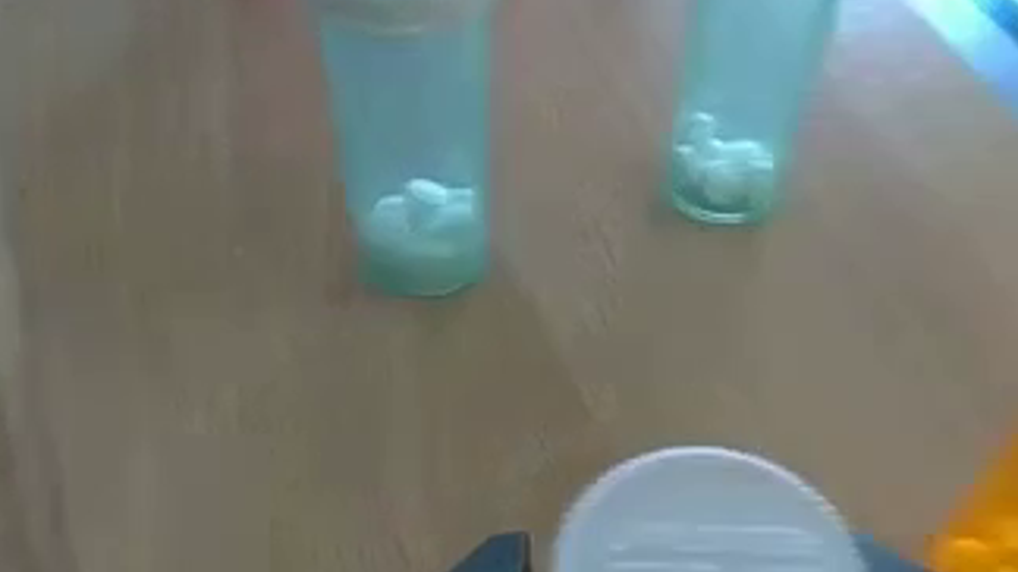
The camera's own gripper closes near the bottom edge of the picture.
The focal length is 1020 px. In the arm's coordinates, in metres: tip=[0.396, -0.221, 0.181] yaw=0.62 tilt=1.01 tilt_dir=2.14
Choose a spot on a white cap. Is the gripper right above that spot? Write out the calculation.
White cap: at (708, 567)
Spot straight below the gripper: (691, 569)
Offset right in the image ≈ -0.003 m
Offset up in the image ≈ -0.011 m
Image right, in the arm's axes = (cos(yaw), sin(yaw)) = (cos(0.62), sin(0.62)) = (0.814, 0.581)
Image up, in the arm's axes = (-sin(yaw), cos(yaw)) = (-0.581, 0.814)
Move = offset right × image right + offset up × image up = -0.003 × (0.814, 0.581) + (-0.011) × (-0.581, 0.814) = (0.004, -0.011) m
New position = tip + move = (0.396, -0.221) + (0.004, -0.011) = (0.400, -0.232) m
Length of the move = √(0.004² + (-0.011)²) = 0.012 m
Lined up (within 0.02 m)? 0.012 < 0.02, so yes
